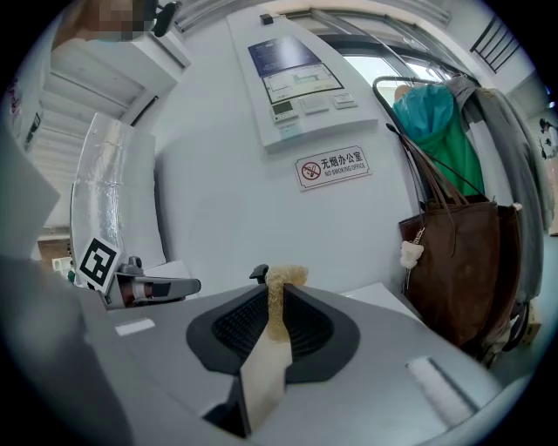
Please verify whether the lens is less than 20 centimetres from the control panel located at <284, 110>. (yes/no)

No

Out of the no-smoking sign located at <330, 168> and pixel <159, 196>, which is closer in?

The no-smoking sign located at <330, 168>

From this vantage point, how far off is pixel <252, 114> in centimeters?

Around 45.9 centimetres

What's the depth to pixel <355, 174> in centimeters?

Around 39.3 centimetres

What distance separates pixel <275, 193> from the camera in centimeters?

Around 44.5 centimetres

